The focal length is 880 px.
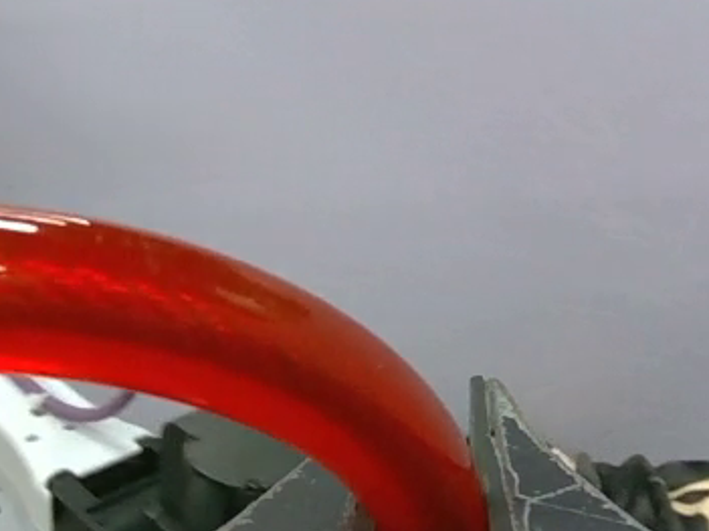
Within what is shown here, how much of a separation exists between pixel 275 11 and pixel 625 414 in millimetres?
516

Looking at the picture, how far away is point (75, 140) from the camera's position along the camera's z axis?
752 mm

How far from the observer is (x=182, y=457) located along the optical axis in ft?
1.089

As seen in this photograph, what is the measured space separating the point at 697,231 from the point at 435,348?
280mm

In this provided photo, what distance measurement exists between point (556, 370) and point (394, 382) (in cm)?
79.1

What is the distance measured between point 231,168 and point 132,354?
0.699 m

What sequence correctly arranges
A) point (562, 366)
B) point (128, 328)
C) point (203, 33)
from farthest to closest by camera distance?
point (562, 366) > point (203, 33) > point (128, 328)

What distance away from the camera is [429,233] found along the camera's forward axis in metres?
0.798

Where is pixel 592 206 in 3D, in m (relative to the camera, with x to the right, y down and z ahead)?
(0.226, -0.055, 0.805)

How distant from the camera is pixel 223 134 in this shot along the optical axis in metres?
0.759

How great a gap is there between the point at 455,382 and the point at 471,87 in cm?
28.1

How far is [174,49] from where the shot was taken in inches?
29.06

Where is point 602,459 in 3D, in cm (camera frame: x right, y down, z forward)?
(26.0, 20.2, 88.2)

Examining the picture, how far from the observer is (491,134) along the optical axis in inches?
30.60

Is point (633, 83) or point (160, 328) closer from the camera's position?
point (160, 328)

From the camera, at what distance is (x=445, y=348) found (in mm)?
832

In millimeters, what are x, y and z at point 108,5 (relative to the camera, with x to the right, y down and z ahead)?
(-193, -207, 724)

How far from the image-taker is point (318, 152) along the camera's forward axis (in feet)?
2.526

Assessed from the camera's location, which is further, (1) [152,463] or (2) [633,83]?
(2) [633,83]

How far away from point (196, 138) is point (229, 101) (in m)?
0.041

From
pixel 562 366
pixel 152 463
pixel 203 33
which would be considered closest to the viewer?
pixel 152 463

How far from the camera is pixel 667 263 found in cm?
82.7
